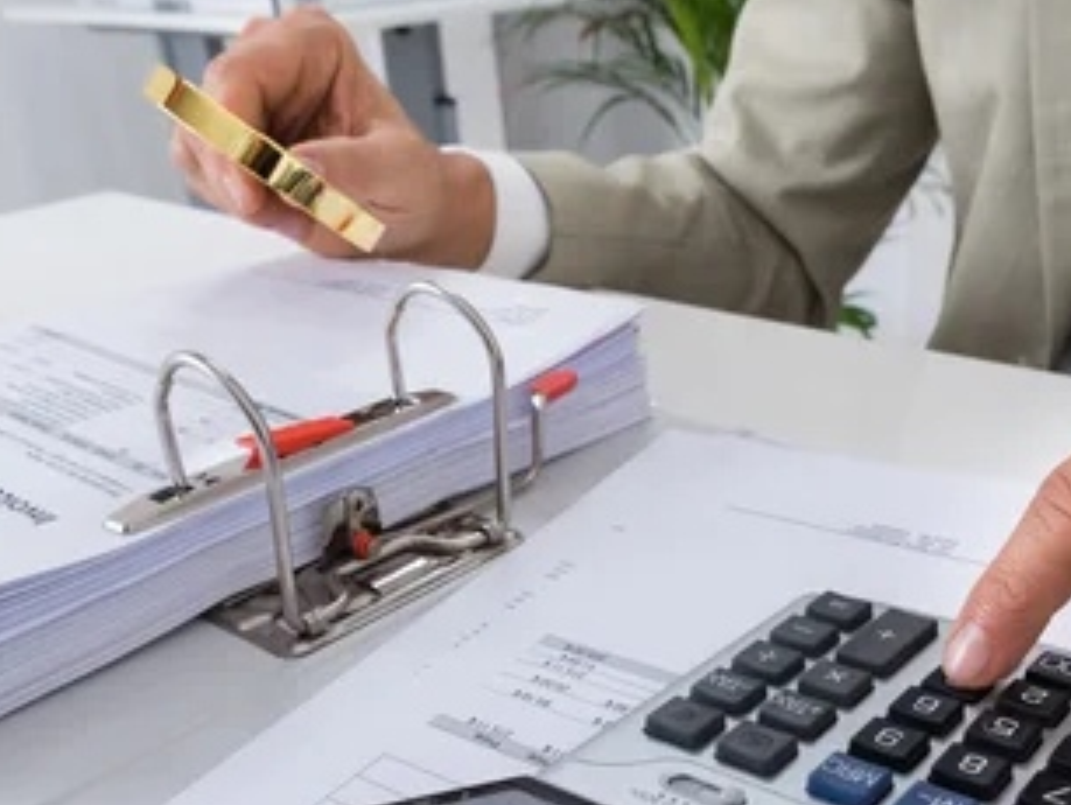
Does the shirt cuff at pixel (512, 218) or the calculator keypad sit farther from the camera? the shirt cuff
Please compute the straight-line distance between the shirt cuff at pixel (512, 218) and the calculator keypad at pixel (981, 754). 40.0 cm
